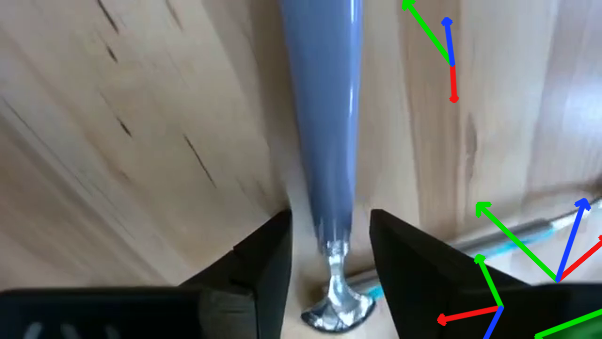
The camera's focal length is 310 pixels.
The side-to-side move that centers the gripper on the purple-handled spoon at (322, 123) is 0.6 centimeters to the left.
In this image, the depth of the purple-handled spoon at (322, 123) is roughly 8.5 centimeters.
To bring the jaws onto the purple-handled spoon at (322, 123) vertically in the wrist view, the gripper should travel 3.8 centimeters up.
